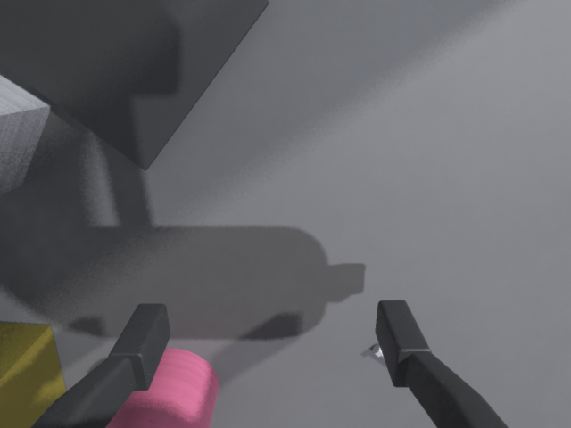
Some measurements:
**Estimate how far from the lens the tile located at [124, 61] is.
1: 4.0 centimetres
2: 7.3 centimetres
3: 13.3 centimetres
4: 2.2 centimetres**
3

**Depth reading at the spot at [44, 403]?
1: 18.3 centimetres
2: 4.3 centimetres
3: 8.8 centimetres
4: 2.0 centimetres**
1

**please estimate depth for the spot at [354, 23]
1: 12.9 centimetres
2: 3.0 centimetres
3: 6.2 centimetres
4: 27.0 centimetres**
1

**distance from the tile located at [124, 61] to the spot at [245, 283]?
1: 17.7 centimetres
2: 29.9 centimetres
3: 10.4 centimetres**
3

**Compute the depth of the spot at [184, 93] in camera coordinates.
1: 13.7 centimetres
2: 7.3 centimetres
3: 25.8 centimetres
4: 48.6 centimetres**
1

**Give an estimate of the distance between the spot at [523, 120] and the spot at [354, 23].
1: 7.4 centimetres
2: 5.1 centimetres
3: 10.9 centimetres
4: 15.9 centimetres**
1

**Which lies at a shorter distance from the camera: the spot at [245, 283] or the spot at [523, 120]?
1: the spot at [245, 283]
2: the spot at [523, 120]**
2

